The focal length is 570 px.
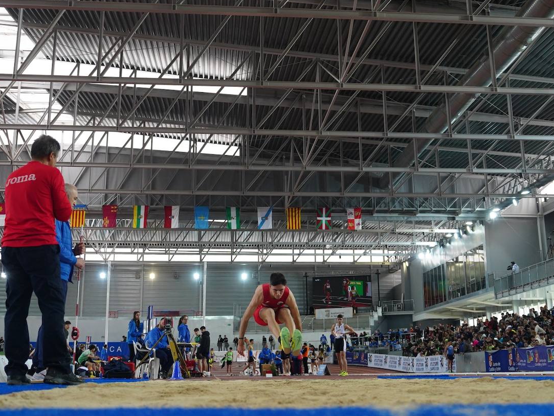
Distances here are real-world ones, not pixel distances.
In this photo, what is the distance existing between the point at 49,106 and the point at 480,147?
20.9 m

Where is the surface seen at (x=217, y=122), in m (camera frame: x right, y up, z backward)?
(-2.91, 4.19, -28.21)

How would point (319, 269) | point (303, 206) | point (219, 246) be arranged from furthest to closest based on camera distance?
1. point (319, 269)
2. point (219, 246)
3. point (303, 206)

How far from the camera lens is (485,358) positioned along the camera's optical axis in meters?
20.6

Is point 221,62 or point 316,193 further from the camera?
point 316,193

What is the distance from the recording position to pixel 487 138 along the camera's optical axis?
858 inches

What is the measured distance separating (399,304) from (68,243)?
49447 mm

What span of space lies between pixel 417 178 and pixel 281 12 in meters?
21.7

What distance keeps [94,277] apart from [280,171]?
2478 cm

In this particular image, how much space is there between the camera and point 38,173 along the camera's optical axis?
4.87 m

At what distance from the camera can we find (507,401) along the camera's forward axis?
7.06ft

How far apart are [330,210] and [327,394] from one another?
28.6 m

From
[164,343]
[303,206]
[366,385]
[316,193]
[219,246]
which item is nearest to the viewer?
[366,385]

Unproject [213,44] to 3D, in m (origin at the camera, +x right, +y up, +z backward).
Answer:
(-2.25, 5.80, -20.38)

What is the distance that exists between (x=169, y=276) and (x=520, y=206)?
97.7ft

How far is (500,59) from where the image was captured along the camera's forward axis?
1796 centimetres

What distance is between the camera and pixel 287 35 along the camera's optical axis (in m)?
20.3

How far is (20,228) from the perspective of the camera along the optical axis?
479cm

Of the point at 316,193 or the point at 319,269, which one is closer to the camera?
the point at 316,193

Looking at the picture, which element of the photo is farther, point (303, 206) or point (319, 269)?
point (319, 269)

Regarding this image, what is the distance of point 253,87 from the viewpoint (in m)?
18.2

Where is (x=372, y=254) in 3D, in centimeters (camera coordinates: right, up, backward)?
(800, -391, -4752)

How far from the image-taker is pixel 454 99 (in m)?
21.4
